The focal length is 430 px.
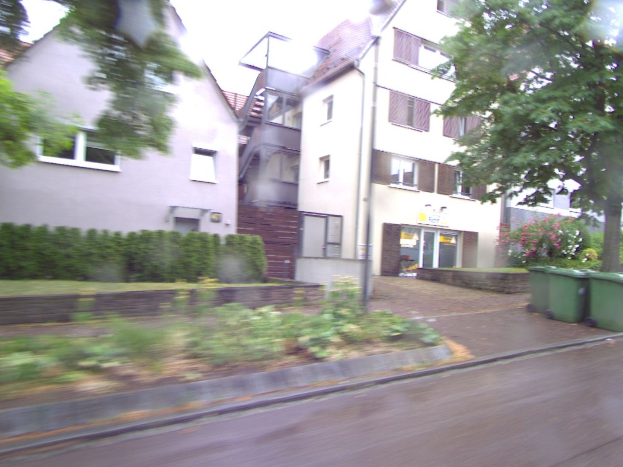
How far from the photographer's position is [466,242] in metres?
21.2

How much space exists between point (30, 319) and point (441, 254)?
20.4 meters

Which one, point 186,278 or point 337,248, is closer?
point 186,278

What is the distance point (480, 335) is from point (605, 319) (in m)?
3.22

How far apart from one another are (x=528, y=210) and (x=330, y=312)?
2104 centimetres

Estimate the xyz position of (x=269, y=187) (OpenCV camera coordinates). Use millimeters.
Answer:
(-2035, -2131, 20642)

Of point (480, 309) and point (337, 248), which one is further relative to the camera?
point (337, 248)

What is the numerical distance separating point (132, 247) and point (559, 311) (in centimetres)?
1023

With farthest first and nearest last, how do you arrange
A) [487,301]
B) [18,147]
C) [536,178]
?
[536,178] → [487,301] → [18,147]

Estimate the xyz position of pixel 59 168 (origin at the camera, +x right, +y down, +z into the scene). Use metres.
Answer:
(-7.31, -1.83, 11.88)

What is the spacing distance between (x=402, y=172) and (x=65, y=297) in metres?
17.7

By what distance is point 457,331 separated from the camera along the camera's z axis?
7.53 meters

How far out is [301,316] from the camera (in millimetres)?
6004

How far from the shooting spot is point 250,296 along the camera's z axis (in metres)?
8.97

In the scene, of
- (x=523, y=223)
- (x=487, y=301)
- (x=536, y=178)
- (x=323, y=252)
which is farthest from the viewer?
(x=523, y=223)

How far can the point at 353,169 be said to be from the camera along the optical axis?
1770 centimetres

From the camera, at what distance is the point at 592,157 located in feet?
41.6

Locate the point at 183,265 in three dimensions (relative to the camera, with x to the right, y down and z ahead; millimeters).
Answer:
(-3399, 831, 11061)

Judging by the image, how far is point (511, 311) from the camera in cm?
979

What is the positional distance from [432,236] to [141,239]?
45.3ft

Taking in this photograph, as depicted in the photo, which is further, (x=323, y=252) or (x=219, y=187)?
(x=323, y=252)

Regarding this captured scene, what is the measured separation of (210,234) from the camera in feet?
38.3

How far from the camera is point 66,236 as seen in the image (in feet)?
34.8
